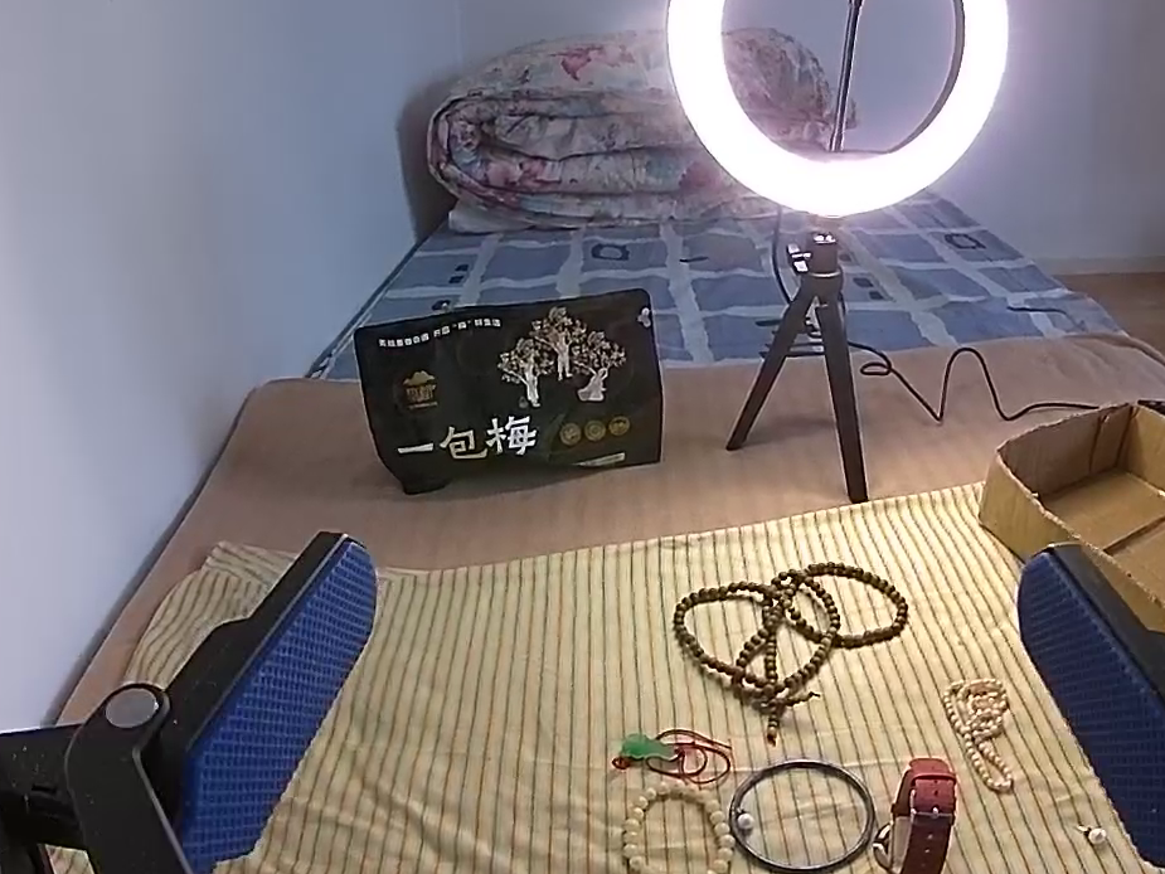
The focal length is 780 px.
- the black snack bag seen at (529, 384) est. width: 12.5 centimeters.
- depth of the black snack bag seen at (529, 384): 59.0 centimeters.
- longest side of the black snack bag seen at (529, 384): 23.2 centimeters.
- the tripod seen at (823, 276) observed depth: 57.3 centimeters.
